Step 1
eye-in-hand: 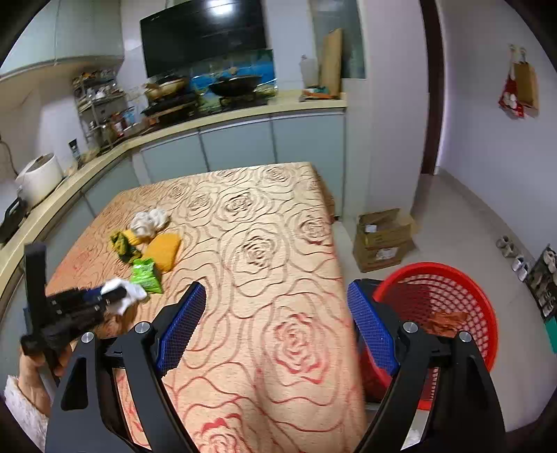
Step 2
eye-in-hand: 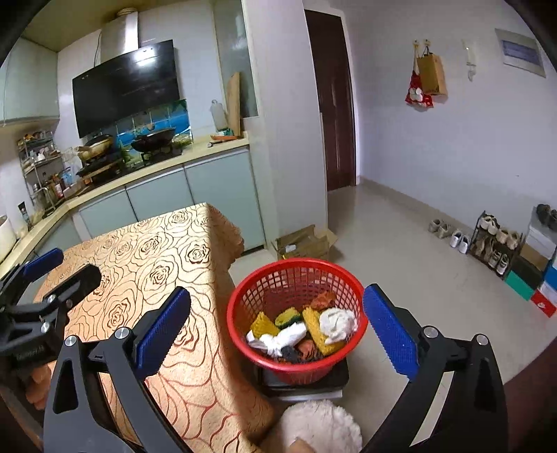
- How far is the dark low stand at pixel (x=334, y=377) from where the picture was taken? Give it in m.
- 0.336m
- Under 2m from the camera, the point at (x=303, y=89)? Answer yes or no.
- Yes
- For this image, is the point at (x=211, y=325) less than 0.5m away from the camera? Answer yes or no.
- Yes
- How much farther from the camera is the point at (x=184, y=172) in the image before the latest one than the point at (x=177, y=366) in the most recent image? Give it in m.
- 0.858m
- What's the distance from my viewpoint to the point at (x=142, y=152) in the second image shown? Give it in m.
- 1.134m
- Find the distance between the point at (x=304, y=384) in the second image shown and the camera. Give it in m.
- 0.331m
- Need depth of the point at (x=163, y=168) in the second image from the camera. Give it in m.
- 1.008m
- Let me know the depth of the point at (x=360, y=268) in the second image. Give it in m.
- 1.229m
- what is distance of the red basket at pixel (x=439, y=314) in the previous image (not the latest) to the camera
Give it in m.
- 0.244m
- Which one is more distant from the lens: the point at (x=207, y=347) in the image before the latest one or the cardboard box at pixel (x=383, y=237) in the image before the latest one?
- The cardboard box at pixel (x=383, y=237) in the image before the latest one
